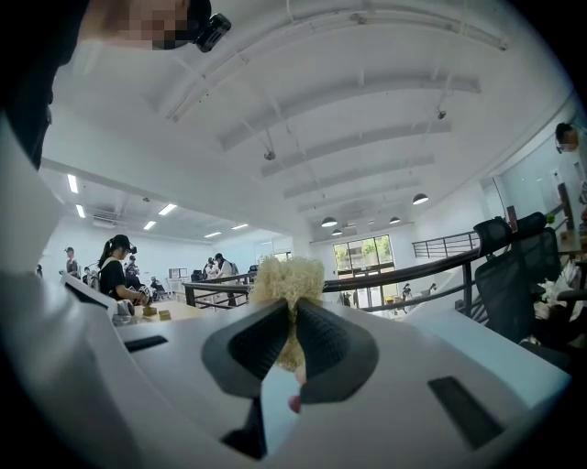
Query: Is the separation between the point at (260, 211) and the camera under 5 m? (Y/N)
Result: Y.
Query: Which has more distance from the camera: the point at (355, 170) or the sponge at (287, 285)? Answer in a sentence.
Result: Out of the sponge at (287, 285) and the point at (355, 170), the one further from the camera is the point at (355, 170).
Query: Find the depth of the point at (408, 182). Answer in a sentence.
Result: The z-distance from the camera to the point at (408, 182) is 4.62 m.
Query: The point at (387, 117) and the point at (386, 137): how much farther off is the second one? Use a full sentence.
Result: The depth of the point at (386, 137) minus the depth of the point at (387, 117) comes out to 0.51 m.
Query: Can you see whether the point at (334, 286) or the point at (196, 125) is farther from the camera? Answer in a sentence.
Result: Comparing how far the point at (334, 286) and the point at (196, 125) are from the camera, the farther is the point at (196, 125).
